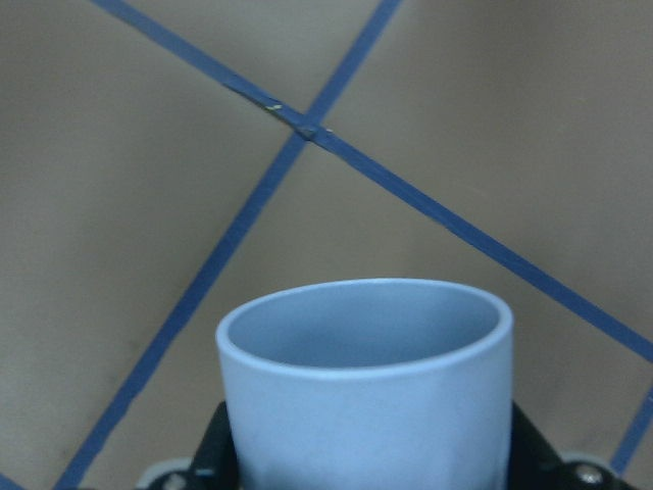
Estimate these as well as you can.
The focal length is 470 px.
The range from the camera to pixel (281,66) is 10.2 inches.
Along the optical axis, pixel (78,223) is offset behind pixel (271,411) by 5.1 inches.
Of pixel (332,473) and pixel (77,453), the camera is closer to pixel (332,473).
